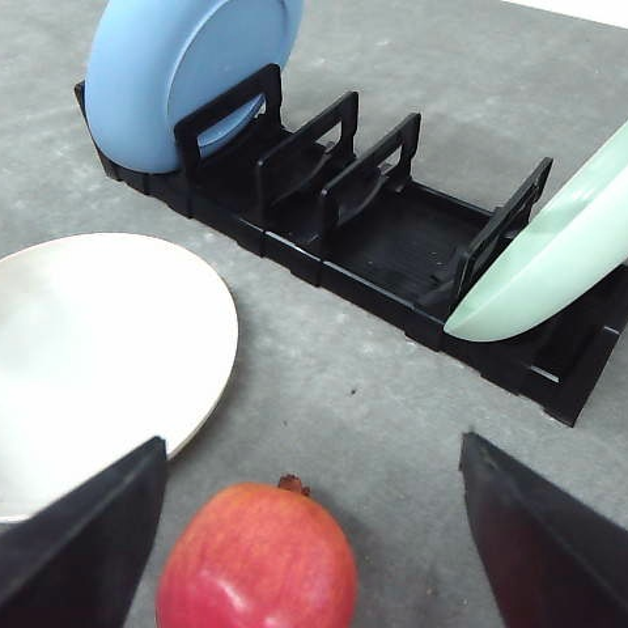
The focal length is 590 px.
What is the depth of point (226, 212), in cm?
41.6
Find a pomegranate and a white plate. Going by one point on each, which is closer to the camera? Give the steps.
Pomegranate: pixel (259, 556), depth ≈ 21.4 cm
White plate: pixel (52, 366), depth ≈ 36.5 cm
Compare the depths: 21.4 < 36.5
Closer: pomegranate
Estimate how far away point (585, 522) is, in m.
0.088
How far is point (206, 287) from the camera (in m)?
0.380
